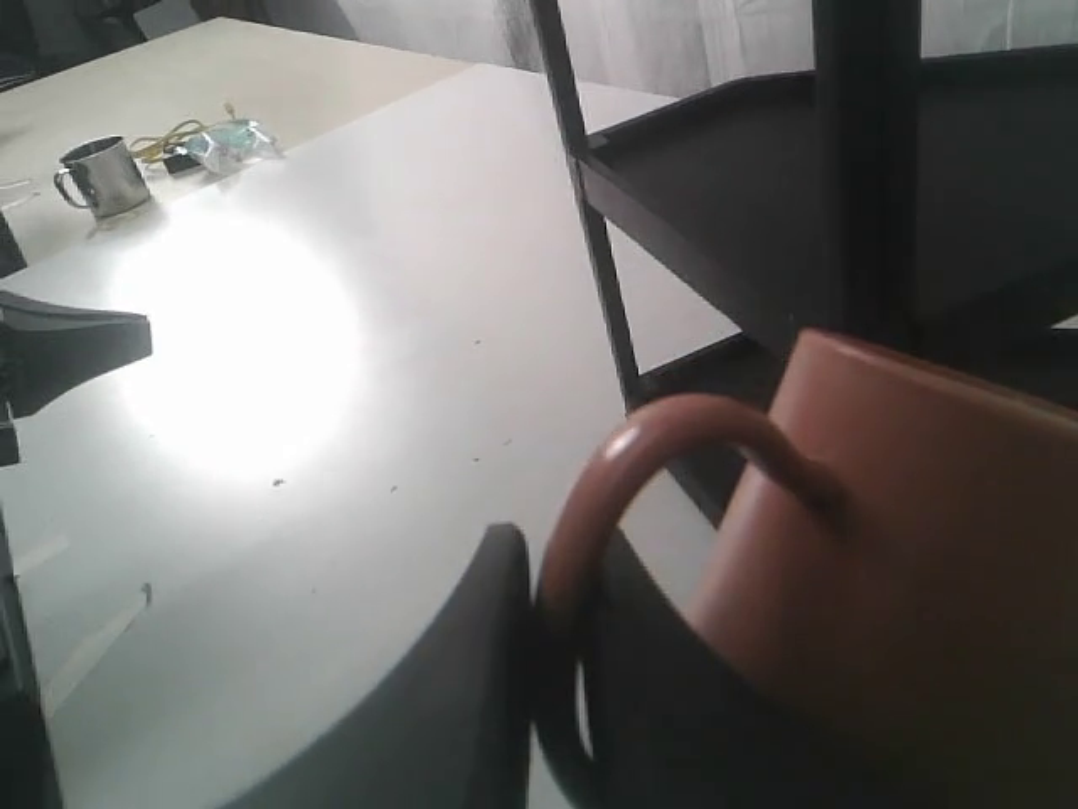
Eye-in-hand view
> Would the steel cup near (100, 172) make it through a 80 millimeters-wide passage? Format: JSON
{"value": false}
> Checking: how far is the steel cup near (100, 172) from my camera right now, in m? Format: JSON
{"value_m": 1.127}
